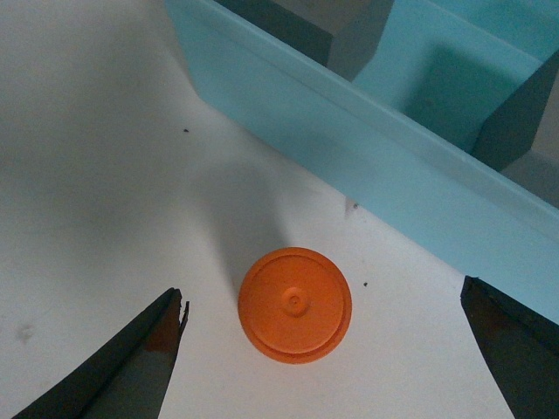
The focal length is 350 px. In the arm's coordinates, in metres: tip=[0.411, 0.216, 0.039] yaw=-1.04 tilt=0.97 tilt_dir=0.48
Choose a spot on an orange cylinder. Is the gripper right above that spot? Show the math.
Orange cylinder: pixel (296, 304)
Spot straight below the gripper: (291, 314)
Offset right in the image ≈ 0.001 m
Offset up in the image ≈ 0.004 m
Image right, in the arm's axes = (cos(yaw), sin(yaw)) = (cos(-1.04), sin(-1.04)) = (0.506, -0.862)
Image up, in the arm's axes = (-sin(yaw), cos(yaw)) = (0.862, 0.506)
Move = offset right × image right + offset up × image up = 0.001 × (0.506, -0.862) + 0.004 × (0.862, 0.506) = (0.004, 0.001) m
New position = tip + move = (0.411, 0.216) + (0.004, 0.001) = (0.415, 0.217) m
Length of the move = √(0.004² + 0.001²) = 0.004 m
Lined up (within 0.02 m)? 0.004 < 0.02, so yes
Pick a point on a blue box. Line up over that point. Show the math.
Blue box: pixel (376, 167)
Spot straight below the gripper: (291, 314)
Offset right in the image ≈ 0.049 m
Offset up in the image ≈ 0.084 m
Image right, in the arm's axes = (cos(yaw), sin(yaw)) = (cos(-1.04), sin(-1.04)) = (0.506, -0.862)
Image up, in the arm's axes = (-sin(yaw), cos(yaw)) = (0.862, 0.506)
Move = offset right × image right + offset up × image up = 0.049 × (0.506, -0.862) + 0.084 × (0.862, 0.506) = (0.097, 0.000) m
New position = tip + move = (0.411, 0.216) + (0.097, 0.000) = (0.508, 0.216) m
Length of the move = √(0.097² + 0.000²) = 0.097 m
Lined up to begin with (within 0.02 m)? 0.097 ≥ 0.02, so no
